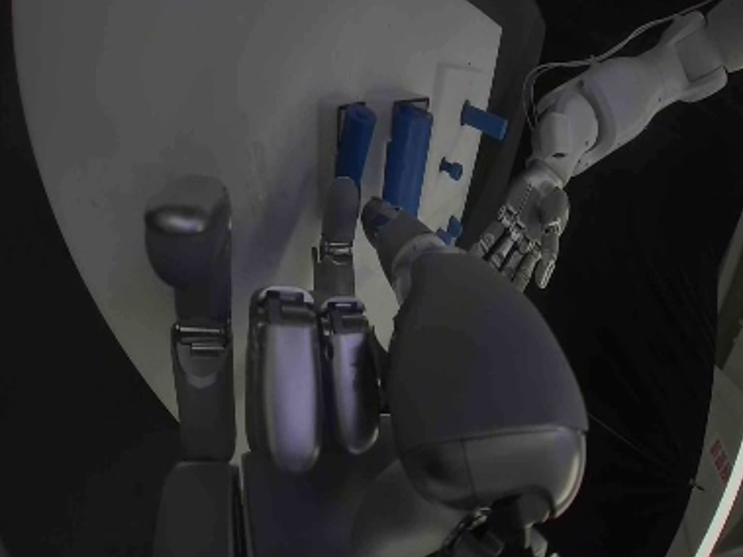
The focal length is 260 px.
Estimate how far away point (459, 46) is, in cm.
19.7
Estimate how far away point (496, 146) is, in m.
0.42
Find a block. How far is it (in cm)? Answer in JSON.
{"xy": [408, 150], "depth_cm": 14.5}
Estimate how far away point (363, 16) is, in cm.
11.5
